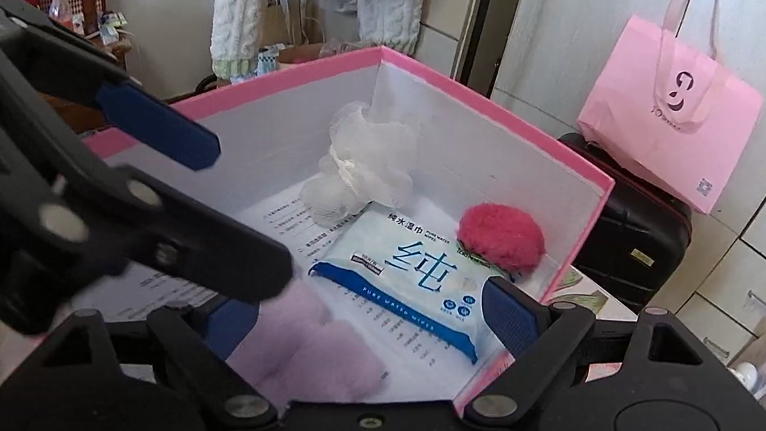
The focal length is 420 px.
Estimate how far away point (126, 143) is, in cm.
20.0
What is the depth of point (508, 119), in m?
0.272
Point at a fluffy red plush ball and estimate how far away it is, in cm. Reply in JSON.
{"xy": [502, 234], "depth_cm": 26.9}
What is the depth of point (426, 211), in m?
0.337
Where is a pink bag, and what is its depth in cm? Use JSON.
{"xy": [665, 106], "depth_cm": 61.2}
